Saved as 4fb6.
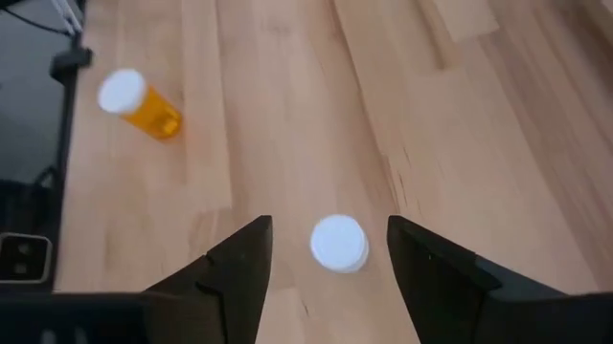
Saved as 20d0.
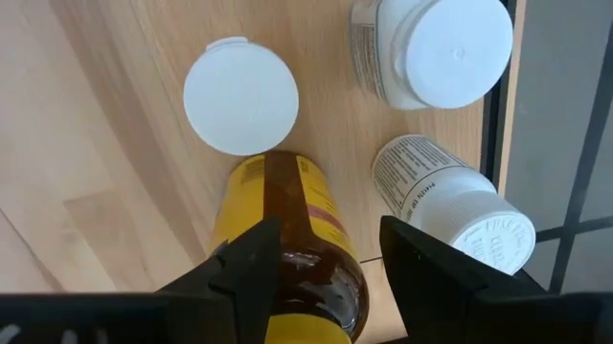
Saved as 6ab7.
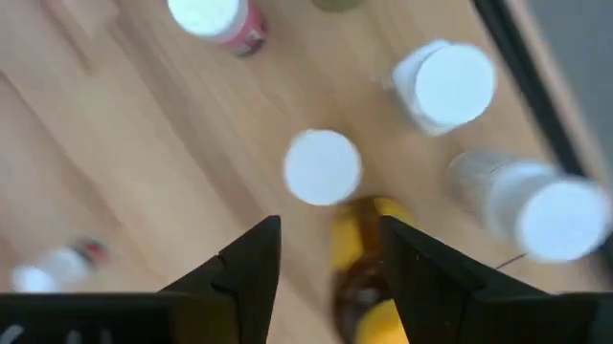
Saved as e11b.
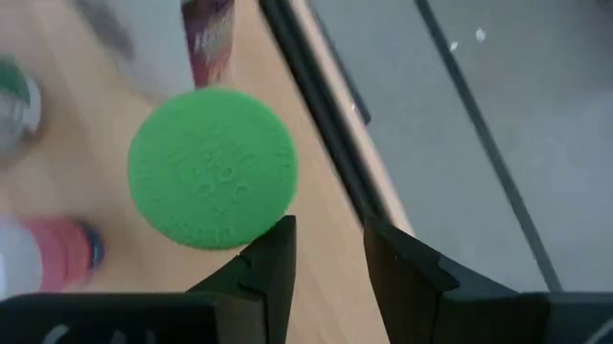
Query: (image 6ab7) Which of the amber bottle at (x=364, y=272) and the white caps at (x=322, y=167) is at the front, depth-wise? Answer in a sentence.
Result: That's the amber bottle.
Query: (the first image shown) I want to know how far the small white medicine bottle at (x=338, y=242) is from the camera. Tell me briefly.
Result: Approximately 7.2 in.
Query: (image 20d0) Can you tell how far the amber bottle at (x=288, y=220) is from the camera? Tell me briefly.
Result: 5.0 in.
